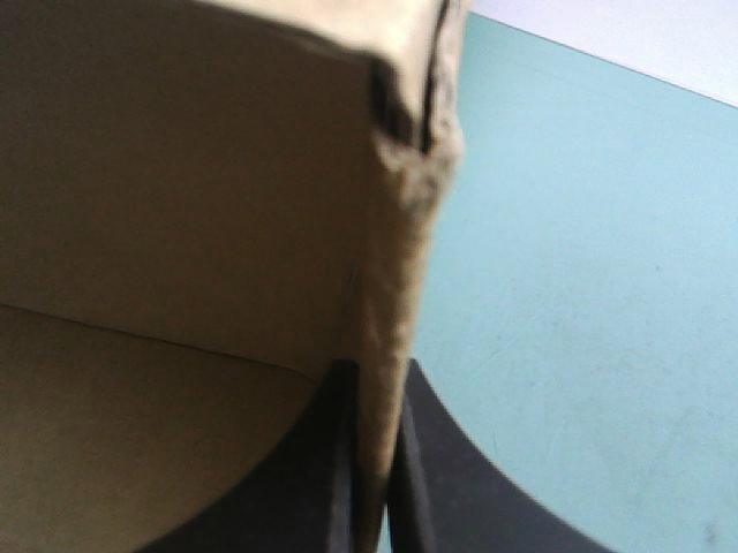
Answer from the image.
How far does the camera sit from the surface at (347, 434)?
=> 3.4 in
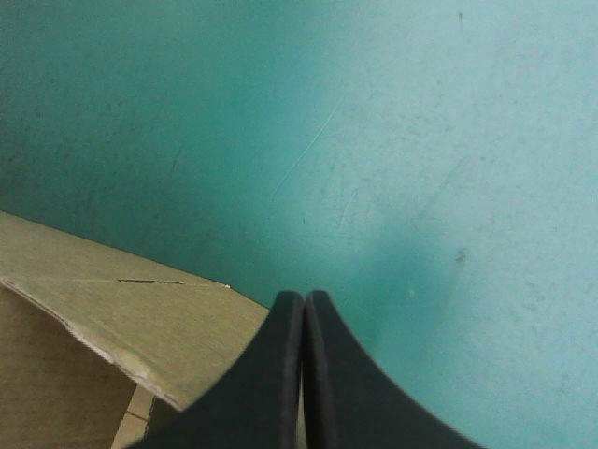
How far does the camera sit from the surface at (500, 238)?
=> 10.4 in
